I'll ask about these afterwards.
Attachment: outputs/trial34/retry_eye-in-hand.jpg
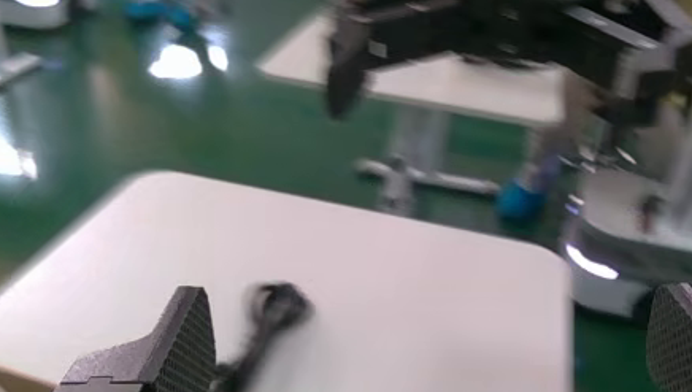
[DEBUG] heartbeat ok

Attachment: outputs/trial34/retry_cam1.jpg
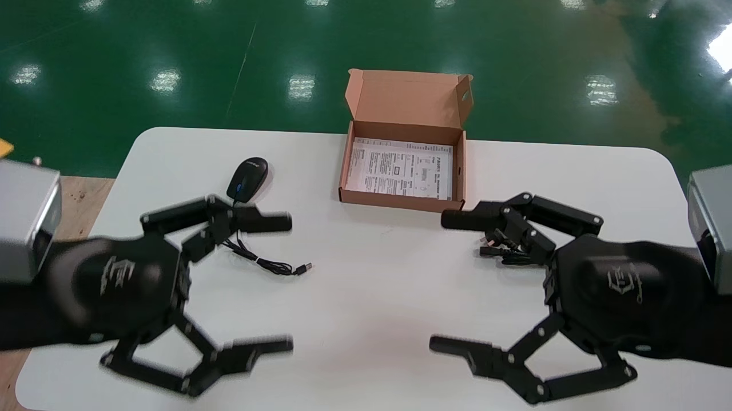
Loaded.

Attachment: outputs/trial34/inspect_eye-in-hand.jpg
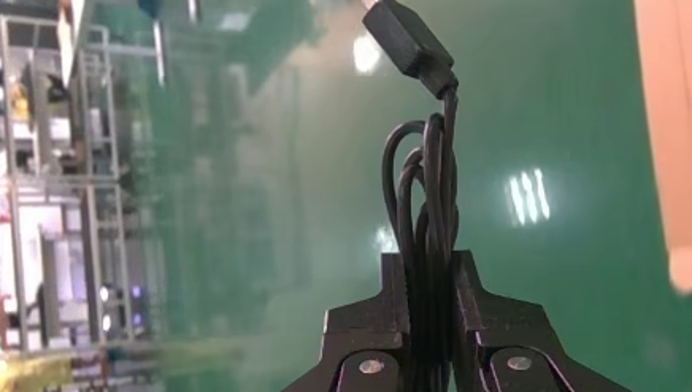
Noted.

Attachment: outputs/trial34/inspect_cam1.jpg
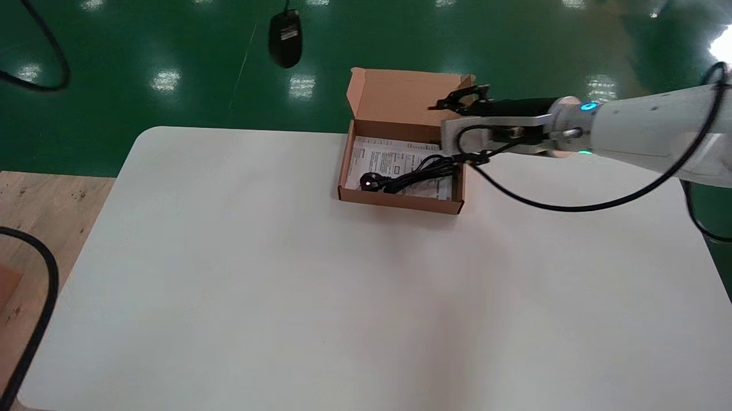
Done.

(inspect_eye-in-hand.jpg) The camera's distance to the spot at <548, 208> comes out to 73.7 cm.
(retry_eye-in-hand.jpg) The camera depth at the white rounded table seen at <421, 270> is 74.2 cm.
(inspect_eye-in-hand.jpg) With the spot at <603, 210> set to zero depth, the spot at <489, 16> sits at 17.2 cm.
